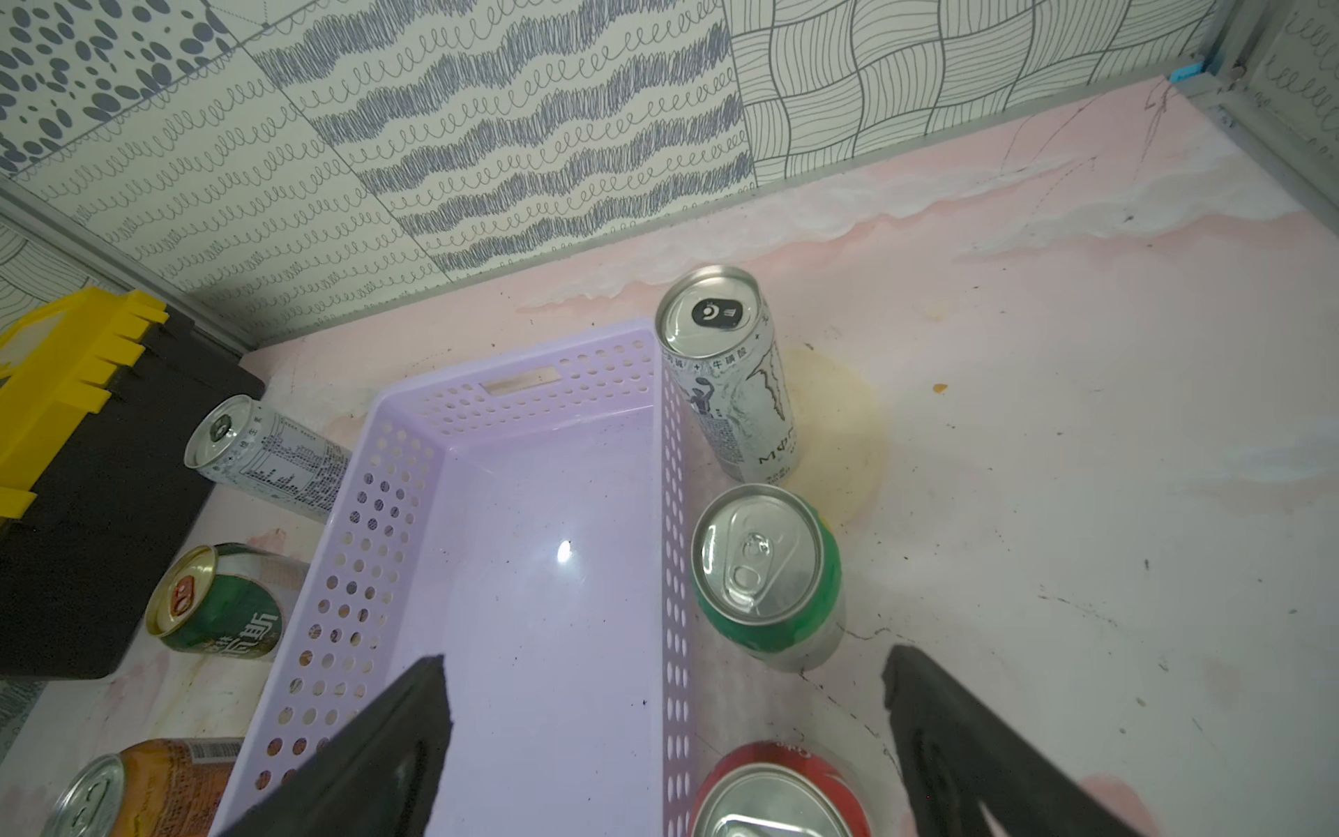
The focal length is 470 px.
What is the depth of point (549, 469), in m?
0.396
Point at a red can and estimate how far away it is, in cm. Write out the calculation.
Pixel: (774, 786)
Endpoints: (699, 789), (851, 789)
Apparent size = 851 − 699 = 152 px
Actual size ≈ 5.1 cm
Distance = focal length × actual size ÷ apparent size = 470 × 5.1 ÷ 152 = 15.8 cm
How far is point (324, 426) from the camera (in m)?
0.542
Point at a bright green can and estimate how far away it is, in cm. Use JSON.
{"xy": [225, 597], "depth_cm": 30.4}
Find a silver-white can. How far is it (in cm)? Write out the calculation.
Pixel: (713, 318)
Endpoints: (683, 391), (781, 364)
Apparent size = √((781 − 683)² + (391 − 364)²) = 102 px
Actual size ≈ 5.1 cm
Distance = focal length × actual size ÷ apparent size = 470 × 5.1 ÷ 102 = 23.5 cm
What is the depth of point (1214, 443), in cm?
25.3
